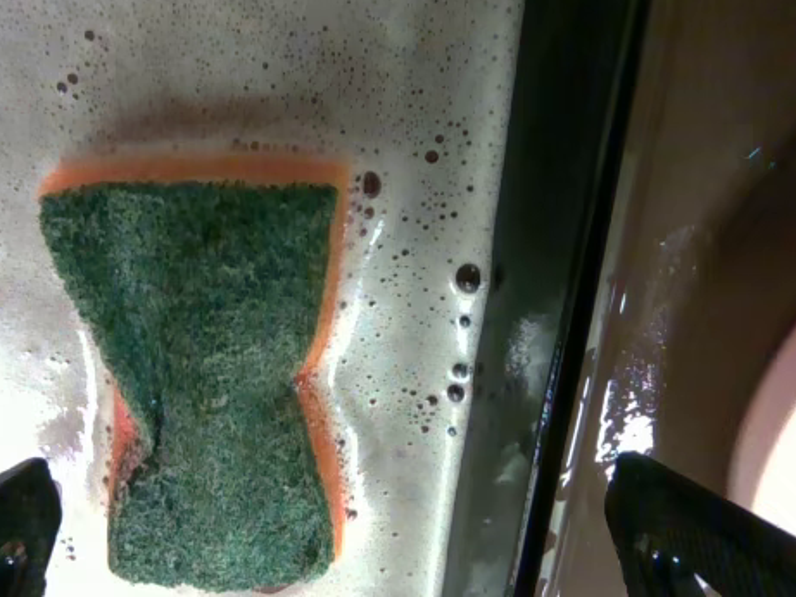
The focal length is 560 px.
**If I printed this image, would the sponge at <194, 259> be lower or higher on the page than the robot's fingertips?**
higher

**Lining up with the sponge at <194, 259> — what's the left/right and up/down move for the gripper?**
23 millimeters left / 35 millimeters up

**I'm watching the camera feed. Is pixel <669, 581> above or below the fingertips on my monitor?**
below

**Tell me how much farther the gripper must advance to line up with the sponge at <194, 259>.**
roughly 15 millimeters

